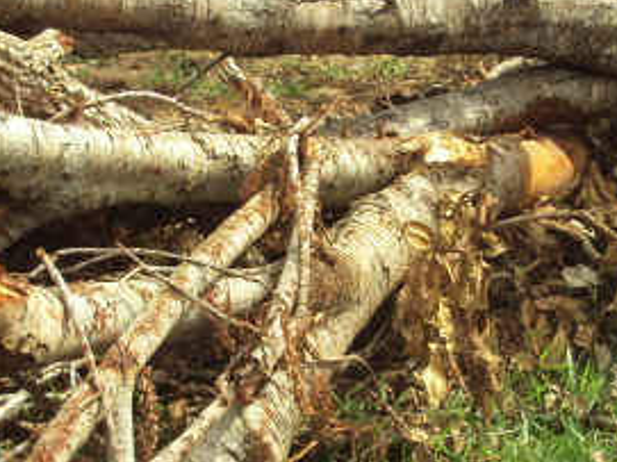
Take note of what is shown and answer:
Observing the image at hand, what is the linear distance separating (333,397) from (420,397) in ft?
1.27

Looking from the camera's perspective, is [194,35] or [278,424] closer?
[278,424]

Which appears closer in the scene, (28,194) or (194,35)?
(28,194)

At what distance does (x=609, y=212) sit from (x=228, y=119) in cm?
128

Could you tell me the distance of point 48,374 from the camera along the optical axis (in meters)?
2.74

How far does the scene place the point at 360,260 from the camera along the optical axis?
297 centimetres

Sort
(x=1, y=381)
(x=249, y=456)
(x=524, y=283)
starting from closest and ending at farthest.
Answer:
(x=249, y=456)
(x=1, y=381)
(x=524, y=283)

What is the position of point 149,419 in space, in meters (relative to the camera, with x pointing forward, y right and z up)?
(2.37, -0.36, -0.42)

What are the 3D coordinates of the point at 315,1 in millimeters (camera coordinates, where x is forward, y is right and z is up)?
(3666, 24, 799)

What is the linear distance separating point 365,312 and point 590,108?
1707 millimetres

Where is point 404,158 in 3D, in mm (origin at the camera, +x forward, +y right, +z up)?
(3474, 314, 240)

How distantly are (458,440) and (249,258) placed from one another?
0.89 metres

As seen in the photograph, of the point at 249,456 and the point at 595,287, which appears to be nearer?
the point at 249,456

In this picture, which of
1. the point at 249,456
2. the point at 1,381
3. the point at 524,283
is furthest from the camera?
the point at 524,283

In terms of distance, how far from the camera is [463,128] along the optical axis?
391 centimetres

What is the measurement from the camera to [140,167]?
9.96 ft

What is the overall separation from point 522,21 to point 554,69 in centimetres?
34

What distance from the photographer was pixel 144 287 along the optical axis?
9.28ft

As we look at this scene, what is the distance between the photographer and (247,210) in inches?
114

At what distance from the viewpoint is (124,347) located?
2.29 meters

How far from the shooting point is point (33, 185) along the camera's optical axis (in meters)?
2.91

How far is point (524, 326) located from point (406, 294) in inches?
25.4

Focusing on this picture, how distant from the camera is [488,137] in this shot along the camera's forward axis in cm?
393
